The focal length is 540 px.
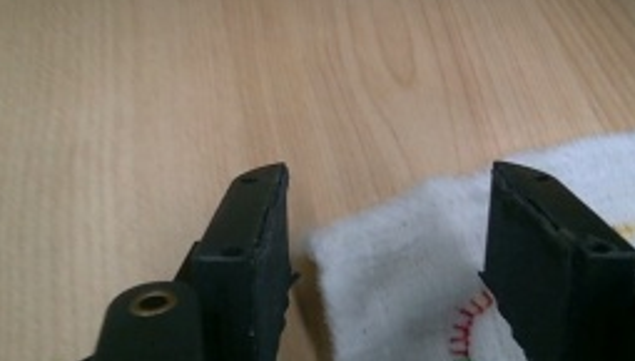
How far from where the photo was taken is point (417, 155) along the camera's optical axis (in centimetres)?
13.1

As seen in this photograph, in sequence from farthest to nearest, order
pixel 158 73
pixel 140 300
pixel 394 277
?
pixel 158 73 → pixel 394 277 → pixel 140 300

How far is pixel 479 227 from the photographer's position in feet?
0.403

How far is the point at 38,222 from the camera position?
118 mm

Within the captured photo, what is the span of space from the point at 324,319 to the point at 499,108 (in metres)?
0.071

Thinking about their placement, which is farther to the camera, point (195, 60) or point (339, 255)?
point (195, 60)

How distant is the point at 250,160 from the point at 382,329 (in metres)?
0.049

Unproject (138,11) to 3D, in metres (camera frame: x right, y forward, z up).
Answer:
(-0.048, 0.146, 0.046)

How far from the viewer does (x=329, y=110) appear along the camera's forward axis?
13.6 cm

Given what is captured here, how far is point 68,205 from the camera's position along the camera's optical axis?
120 millimetres

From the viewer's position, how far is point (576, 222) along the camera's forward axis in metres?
0.074

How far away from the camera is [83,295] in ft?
0.366

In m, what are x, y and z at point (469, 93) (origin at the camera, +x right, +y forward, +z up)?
(0.040, 0.141, 0.023)

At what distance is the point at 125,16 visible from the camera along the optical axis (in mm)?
145

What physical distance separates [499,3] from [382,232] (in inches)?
3.26

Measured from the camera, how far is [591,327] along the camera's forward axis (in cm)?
7.0

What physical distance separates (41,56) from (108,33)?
1.7 centimetres

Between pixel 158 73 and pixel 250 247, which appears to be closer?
pixel 250 247

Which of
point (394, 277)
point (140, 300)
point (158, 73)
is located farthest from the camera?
point (158, 73)

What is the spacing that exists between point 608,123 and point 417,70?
52 millimetres

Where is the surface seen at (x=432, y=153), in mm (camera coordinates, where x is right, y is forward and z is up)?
(28, 132, 7)

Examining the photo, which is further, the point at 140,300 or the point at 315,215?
the point at 315,215

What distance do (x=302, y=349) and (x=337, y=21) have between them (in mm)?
88
